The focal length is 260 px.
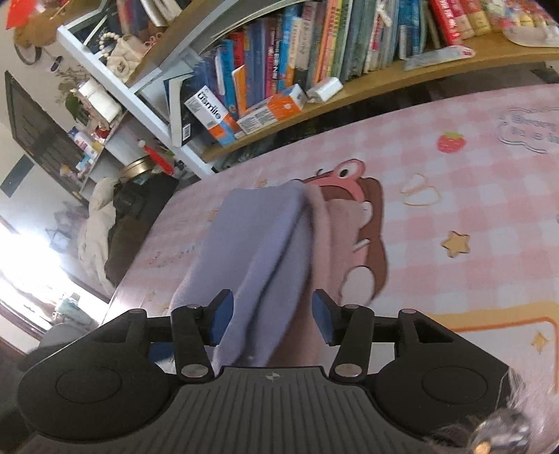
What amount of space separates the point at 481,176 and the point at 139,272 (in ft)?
2.197

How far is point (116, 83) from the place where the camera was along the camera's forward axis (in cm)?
46.3

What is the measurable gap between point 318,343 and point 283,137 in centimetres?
53.7

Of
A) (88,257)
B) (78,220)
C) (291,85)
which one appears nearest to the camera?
(291,85)

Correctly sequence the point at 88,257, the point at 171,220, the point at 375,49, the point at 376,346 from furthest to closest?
the point at 88,257
the point at 171,220
the point at 375,49
the point at 376,346

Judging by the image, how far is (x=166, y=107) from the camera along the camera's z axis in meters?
0.599

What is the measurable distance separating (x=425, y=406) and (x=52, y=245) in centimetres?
294.2

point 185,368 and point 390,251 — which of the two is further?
point 390,251

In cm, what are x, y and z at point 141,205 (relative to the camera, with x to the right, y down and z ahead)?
(-40.4, -8.7, 73.9)

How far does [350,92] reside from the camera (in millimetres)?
379

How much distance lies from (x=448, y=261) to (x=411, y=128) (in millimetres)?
207

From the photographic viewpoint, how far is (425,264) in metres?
0.187

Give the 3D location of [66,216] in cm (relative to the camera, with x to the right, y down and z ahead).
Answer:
(-210.9, -17.4, 207.7)

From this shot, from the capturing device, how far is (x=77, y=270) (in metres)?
2.145

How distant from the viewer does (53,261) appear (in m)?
1.956

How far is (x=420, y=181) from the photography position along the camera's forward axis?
9.38 inches

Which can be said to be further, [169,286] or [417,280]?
[169,286]

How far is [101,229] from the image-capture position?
74.1 centimetres

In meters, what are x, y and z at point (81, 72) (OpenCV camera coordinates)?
(-0.677, -0.571, 0.605)

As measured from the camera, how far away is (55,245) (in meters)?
1.968

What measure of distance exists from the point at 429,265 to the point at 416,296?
0.094ft

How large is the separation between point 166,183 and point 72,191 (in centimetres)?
218.5

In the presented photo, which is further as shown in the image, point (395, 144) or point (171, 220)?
point (171, 220)
